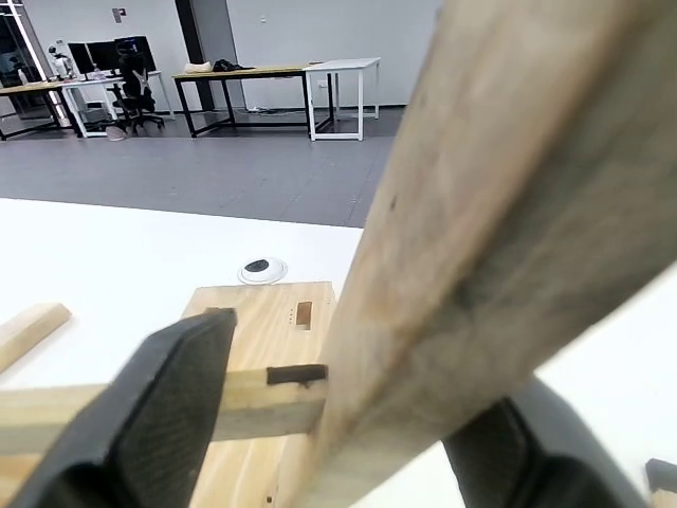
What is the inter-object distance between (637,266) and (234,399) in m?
0.09

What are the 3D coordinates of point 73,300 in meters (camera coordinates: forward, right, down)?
(0.345, -0.281, 0.023)

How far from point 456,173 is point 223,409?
0.253 feet

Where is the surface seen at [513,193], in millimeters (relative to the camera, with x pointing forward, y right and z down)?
(37, 21, -10)

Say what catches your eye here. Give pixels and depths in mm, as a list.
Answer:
- tilted leg [476, 212]: 42 mm
- crossbar [254, 391]: 85 mm

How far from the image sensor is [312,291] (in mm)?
320

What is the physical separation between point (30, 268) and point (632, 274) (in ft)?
1.82

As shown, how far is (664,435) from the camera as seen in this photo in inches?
7.58

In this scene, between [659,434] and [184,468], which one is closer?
[184,468]

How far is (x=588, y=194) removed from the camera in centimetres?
3.6

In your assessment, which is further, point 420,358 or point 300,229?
point 300,229

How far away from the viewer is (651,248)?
1.53 inches

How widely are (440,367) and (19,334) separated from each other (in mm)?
378

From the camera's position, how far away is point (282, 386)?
0.09 meters

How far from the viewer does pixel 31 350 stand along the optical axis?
289mm

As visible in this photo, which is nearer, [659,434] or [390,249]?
[390,249]

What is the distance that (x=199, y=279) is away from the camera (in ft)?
1.17

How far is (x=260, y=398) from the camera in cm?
8.4
